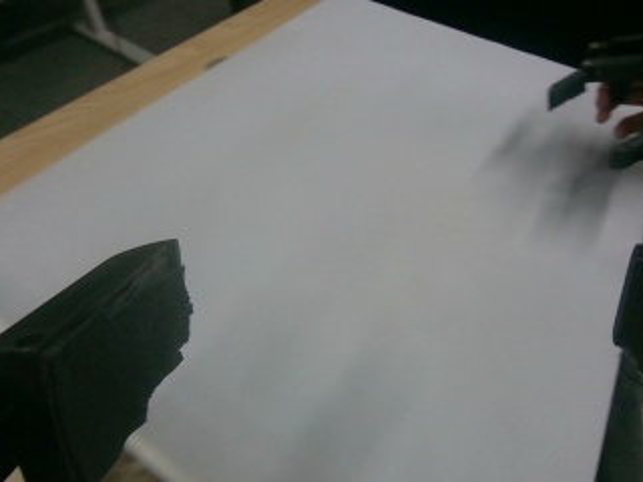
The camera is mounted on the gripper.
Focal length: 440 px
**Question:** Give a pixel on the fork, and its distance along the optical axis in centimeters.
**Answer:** The camera can't see the fork from here.

